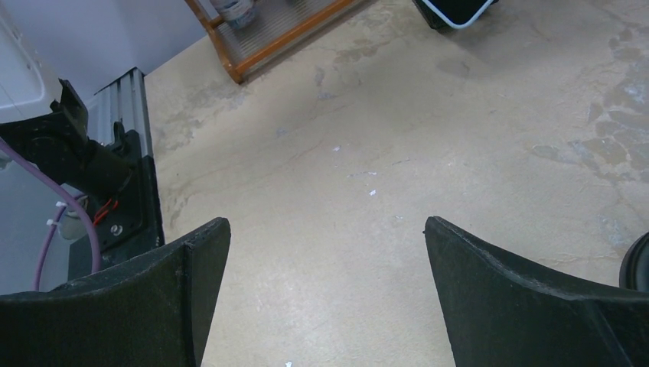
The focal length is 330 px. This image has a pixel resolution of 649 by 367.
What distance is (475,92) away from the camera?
1.089 feet

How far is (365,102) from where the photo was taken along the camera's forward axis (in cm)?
38.0

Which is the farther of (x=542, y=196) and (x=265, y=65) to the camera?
(x=265, y=65)

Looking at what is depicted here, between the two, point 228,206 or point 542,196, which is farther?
point 228,206

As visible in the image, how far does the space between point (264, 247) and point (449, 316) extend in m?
0.238

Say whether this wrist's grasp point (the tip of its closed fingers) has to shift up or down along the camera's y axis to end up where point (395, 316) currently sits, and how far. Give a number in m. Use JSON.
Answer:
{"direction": "down", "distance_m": 0.084}

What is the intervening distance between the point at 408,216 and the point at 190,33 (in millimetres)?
563

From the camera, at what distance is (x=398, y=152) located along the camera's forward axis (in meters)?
0.330

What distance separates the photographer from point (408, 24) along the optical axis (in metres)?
0.419

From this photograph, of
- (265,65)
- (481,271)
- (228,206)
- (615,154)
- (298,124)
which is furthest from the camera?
(265,65)

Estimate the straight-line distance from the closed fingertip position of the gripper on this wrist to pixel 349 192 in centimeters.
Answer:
17.9

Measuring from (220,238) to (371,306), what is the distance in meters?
0.168

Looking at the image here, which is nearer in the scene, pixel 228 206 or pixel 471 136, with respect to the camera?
pixel 471 136

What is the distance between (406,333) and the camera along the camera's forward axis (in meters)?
0.248

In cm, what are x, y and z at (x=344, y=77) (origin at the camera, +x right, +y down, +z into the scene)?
(1.7, -13.9, 41.3)

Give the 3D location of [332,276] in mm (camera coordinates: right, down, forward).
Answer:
(1, 76, 290)

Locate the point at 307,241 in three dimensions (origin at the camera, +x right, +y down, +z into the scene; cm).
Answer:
(-2.2, 5.0, 31.7)

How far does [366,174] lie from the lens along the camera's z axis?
0.330m

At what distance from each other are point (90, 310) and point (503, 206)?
10.90 inches

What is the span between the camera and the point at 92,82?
24.38 inches

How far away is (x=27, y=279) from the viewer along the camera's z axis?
426mm

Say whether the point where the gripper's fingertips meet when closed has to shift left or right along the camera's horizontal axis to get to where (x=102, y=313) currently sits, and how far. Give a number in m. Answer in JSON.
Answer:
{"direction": "left", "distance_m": 0.045}

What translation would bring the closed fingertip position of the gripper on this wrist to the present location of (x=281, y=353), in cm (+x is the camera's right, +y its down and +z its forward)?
(-3.9, 12.1, 12.3)

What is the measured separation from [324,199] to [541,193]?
0.188 m

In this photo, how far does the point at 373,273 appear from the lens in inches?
10.98

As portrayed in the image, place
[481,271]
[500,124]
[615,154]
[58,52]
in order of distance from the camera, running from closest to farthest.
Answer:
[481,271] < [615,154] < [500,124] < [58,52]
